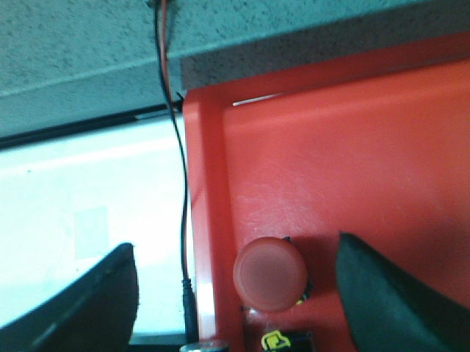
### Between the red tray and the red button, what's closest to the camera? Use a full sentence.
Of the red tray and the red button, the shallower in depth is the red button.

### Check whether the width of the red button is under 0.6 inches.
Nope.

